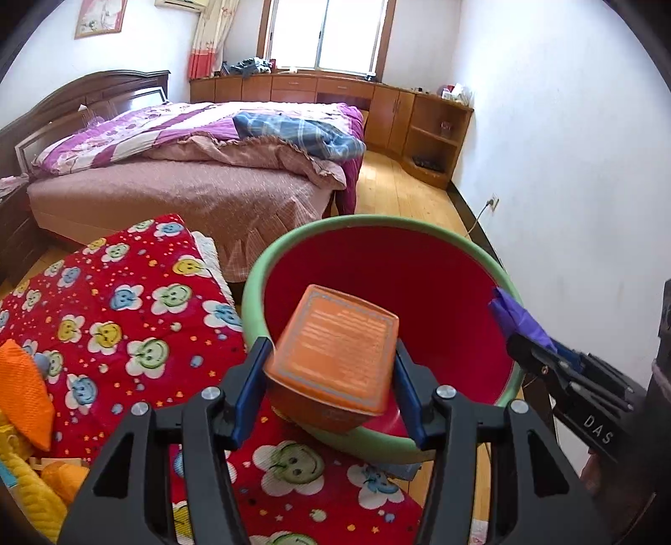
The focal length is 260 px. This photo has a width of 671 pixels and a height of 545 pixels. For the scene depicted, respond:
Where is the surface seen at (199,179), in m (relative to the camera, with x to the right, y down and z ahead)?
(-0.365, -0.268, 0.605)

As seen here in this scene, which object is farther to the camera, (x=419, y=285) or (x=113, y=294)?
(x=419, y=285)

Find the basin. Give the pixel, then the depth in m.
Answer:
(269, 268), 0.195 m

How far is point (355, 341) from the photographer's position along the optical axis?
9.9cm

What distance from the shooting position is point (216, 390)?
0.07 meters

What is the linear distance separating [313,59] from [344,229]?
3.44 metres

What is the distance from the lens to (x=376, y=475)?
0.381 feet

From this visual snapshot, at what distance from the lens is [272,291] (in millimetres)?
206

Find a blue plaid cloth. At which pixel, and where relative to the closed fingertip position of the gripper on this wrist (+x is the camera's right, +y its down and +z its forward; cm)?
(298, 134), offset (-8.9, -40.1, 45.7)

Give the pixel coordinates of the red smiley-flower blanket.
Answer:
(126, 302)

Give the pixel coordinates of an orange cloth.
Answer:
[23, 390]

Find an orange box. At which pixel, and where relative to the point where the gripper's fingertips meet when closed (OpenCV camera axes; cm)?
(336,348), offset (0.1, -0.7, -3.5)

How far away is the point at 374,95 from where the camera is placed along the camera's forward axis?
7.239ft

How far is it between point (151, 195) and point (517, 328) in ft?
2.73

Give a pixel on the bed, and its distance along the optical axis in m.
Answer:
[189, 168], 0.652 m

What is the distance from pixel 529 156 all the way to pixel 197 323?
57.15 inches

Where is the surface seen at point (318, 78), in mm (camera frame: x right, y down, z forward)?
(-152, -2157, 2191)

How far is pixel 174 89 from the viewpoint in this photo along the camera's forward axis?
199.2 centimetres

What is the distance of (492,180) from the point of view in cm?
129.7

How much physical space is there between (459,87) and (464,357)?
236.0cm

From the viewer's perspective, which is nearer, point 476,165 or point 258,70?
point 476,165

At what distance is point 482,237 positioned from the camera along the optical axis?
1.36 metres

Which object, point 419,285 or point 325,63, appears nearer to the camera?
point 419,285
